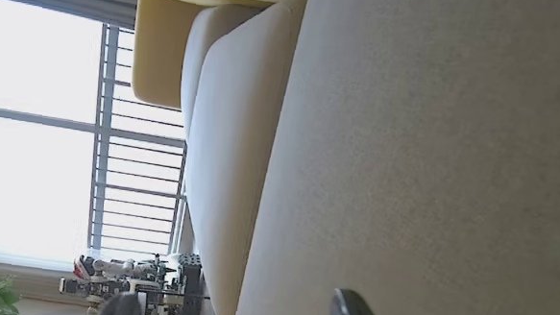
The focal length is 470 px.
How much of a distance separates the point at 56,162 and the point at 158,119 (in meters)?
0.988

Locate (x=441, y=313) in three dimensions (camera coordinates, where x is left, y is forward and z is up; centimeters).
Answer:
(-6.2, 18.1, -6.0)

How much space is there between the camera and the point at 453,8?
0.217 metres

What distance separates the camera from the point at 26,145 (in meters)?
3.993

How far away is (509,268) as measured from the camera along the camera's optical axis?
0.524 ft

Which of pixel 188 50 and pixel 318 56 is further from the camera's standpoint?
pixel 188 50

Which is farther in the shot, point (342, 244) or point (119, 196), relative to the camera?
point (119, 196)

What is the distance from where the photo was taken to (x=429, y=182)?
0.671 feet

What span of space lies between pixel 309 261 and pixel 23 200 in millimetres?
4462

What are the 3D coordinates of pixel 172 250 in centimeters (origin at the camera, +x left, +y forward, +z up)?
(103.3, 444.9, -87.7)

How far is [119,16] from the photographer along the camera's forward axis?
3.690 m

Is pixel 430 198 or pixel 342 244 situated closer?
pixel 430 198

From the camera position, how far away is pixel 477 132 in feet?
0.614

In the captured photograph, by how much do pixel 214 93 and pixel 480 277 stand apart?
1094 mm

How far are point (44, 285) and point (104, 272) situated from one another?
1.326 meters

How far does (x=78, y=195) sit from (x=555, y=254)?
4478 millimetres

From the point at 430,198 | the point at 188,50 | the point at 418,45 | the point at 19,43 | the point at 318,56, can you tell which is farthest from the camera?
the point at 19,43

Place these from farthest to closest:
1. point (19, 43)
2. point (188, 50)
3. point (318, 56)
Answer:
point (19, 43) → point (188, 50) → point (318, 56)

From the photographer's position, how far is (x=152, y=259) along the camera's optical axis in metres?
3.416

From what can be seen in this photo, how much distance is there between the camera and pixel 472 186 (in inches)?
7.20

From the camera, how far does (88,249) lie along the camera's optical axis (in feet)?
14.154

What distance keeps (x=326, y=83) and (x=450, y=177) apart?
0.549ft

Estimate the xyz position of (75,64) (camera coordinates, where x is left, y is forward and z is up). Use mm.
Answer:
(1641, 3898, 741)
